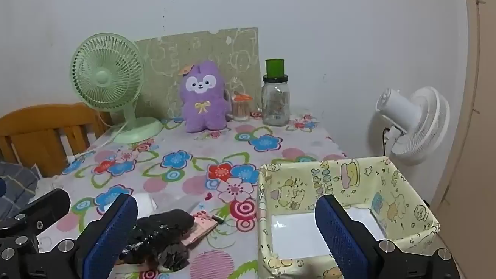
Suppose the robot spins its wrist half a turn around the camera's viewing axis. Would the green desk fan located at (106, 70) then appear right or left of the purple plush toy located at (205, 109)?

Right.

Which sits closer to the frame's right border: the green lid located at (274, 66) or the green desk fan located at (106, 70)?

The green lid.

Would a gripper entering from the right border of the photo reach the yellow paper-covered box located at (373, 184) sooner than one entering from the left border?

Yes.

For a person standing where the camera is and facing the same way, which hand, right or left, is farther from the wooden headboard located at (30, 130)?

Right.

Suppose I mirror this picture across its horizontal axis. Would the yellow paper-covered box located at (373, 184) then appear on the right or left?

Right.

